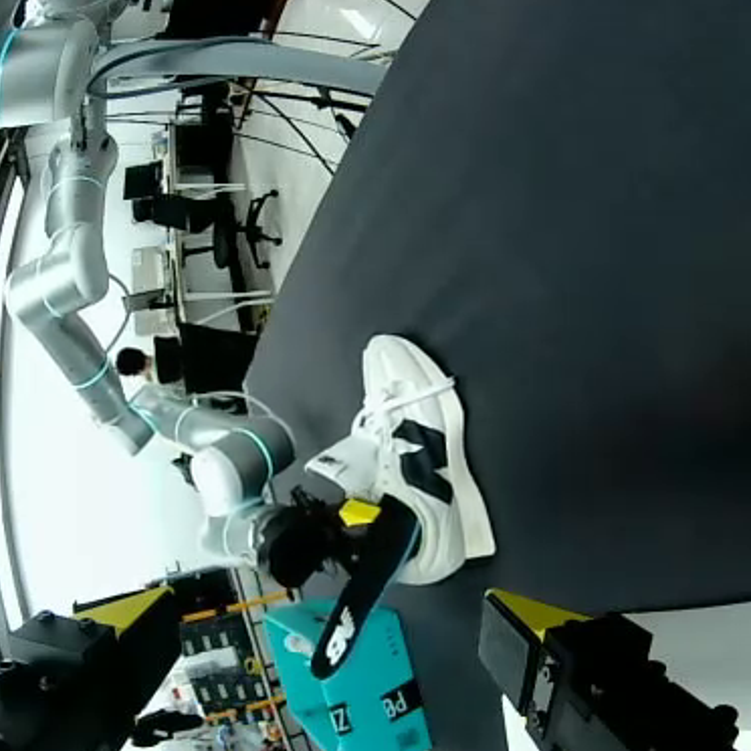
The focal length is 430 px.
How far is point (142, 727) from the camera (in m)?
2.096
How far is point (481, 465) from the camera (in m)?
0.434
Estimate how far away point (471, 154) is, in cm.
34.7
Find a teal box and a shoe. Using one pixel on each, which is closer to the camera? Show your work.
Teal box: pixel (364, 713), depth ~ 58.0 cm
Shoe: pixel (400, 451), depth ~ 43.3 cm
Compare the depths: 43.3 < 58.0
Closer: shoe
